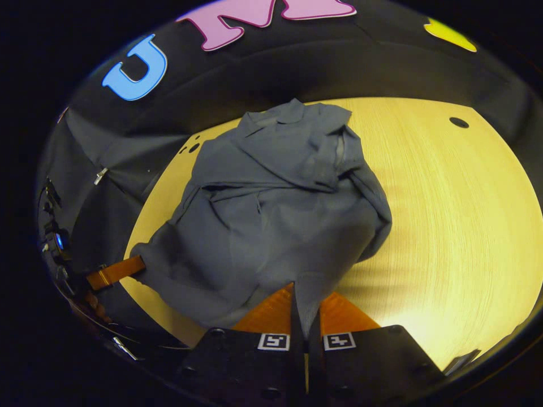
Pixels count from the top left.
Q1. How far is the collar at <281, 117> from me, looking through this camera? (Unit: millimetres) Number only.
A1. 465

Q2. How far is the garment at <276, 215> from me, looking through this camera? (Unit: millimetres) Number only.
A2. 272

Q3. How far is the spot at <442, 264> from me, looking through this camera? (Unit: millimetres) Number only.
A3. 134

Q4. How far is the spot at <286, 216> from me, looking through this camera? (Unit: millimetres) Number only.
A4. 262

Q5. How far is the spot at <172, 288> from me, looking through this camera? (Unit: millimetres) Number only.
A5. 250

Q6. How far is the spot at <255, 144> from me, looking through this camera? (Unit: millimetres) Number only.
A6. 421

